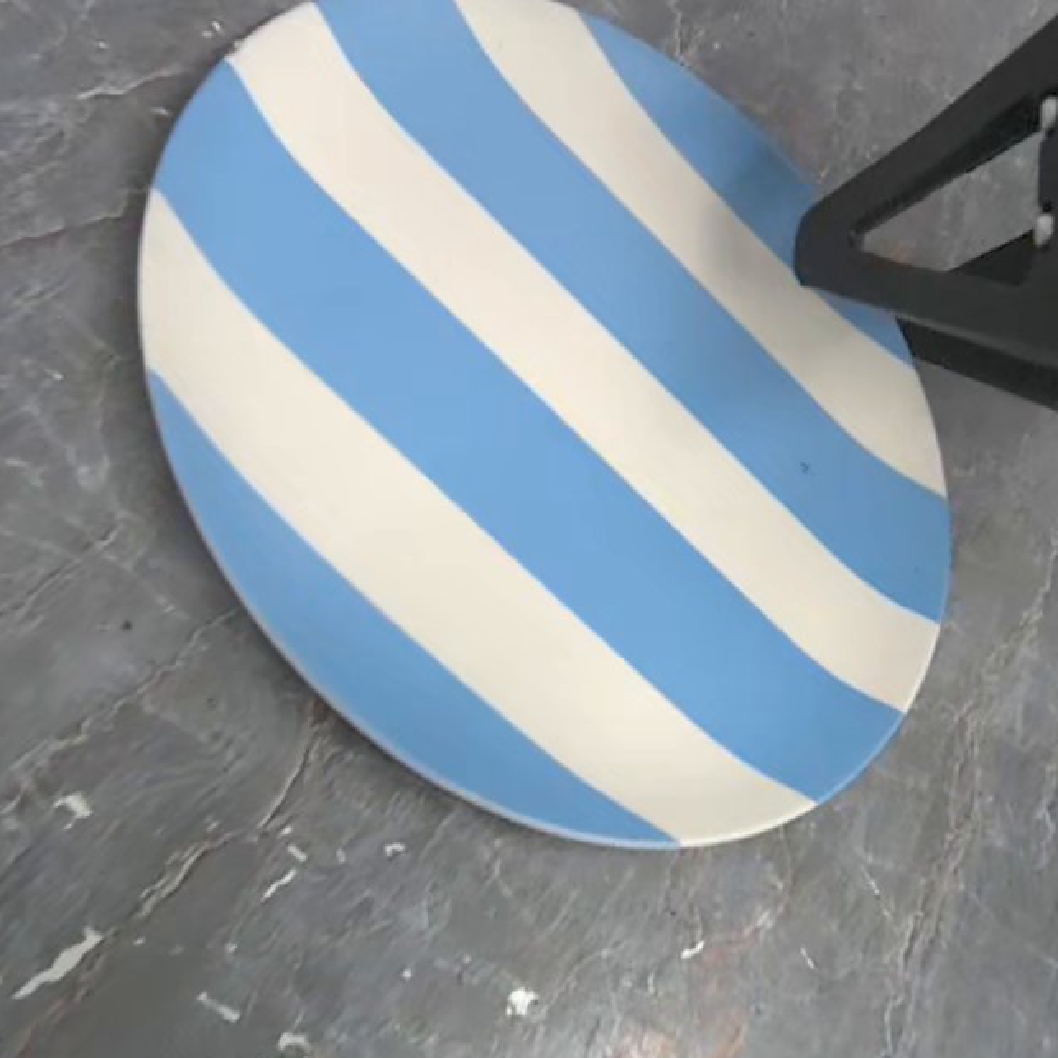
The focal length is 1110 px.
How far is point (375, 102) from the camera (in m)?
0.254
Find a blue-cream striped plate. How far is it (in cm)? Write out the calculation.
Pixel: (563, 464)
Edges: (294, 10), (784, 821)
Size in the image = sqrt((784 - 294)^2 + (821 - 10)^2) = 948 px
True size: about 19.8 cm
Distance = focal length * true size / size in the image = 1110 * 19.8 / 948 = 23.2 cm
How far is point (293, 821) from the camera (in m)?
0.197
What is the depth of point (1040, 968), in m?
0.273
